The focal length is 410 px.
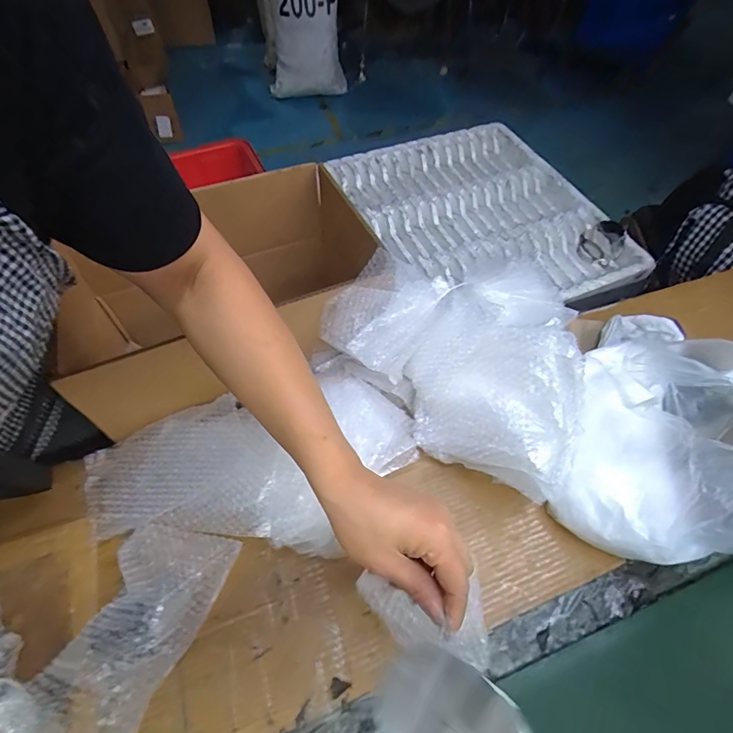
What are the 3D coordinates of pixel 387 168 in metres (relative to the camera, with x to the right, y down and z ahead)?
(0.048, -0.456, 0.950)

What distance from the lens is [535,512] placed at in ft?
1.498

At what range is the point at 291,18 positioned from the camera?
218.1 cm

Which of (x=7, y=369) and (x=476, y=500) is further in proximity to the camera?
(x=476, y=500)

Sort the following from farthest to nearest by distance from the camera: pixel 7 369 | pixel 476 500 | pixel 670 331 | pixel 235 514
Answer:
pixel 670 331 > pixel 476 500 > pixel 235 514 > pixel 7 369

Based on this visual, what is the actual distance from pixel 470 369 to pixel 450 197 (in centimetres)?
57.4

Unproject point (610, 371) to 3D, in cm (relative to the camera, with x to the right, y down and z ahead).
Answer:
(29.3, 0.6, 49.5)

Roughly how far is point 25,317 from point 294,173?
0.492 meters

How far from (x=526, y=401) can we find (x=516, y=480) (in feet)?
0.258

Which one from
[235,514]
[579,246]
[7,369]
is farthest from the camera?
[579,246]

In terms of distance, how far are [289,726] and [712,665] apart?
41.0cm

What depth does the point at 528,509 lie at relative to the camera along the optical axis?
0.459 metres

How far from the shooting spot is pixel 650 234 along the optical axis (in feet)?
3.725

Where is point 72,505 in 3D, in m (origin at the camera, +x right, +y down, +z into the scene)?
(-0.326, 0.154, 0.456)

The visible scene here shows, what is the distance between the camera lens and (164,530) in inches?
16.82

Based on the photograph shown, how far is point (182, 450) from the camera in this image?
1.529 ft

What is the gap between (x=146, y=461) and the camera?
46.7 cm

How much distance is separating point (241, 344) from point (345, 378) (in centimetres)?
20.4

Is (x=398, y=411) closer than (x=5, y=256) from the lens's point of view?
No

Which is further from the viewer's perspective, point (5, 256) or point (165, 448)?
point (165, 448)

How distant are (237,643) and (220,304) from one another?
321mm

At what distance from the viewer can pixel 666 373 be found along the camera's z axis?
0.403 m

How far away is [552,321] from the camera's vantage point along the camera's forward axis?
1.348ft
